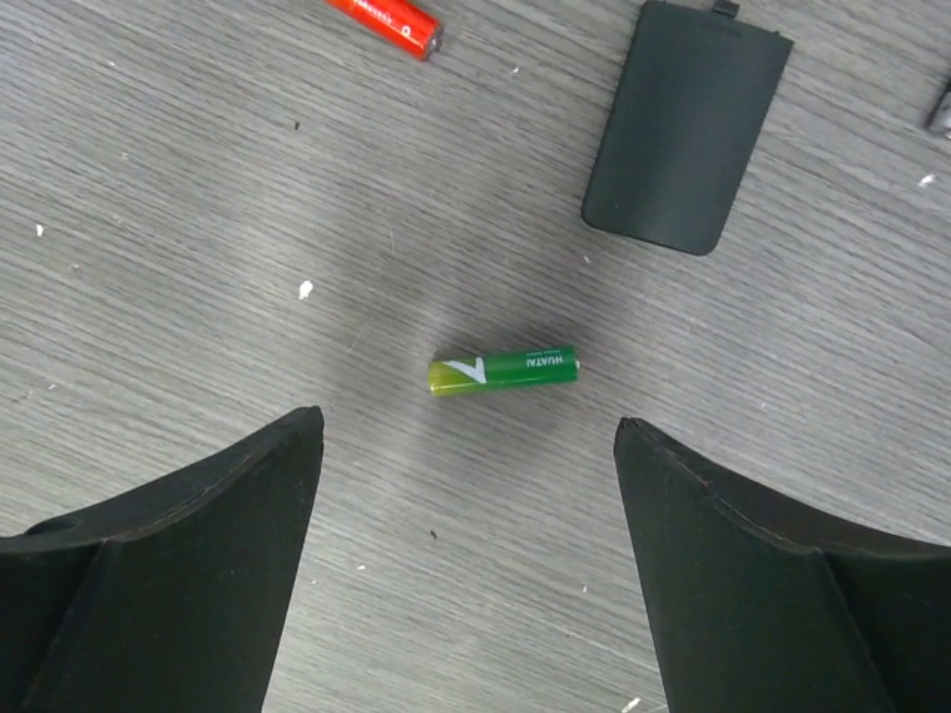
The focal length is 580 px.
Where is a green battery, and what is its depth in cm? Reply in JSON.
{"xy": [504, 370], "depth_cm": 16.4}
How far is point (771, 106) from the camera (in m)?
0.149
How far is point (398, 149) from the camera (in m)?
0.157
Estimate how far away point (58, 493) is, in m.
0.195
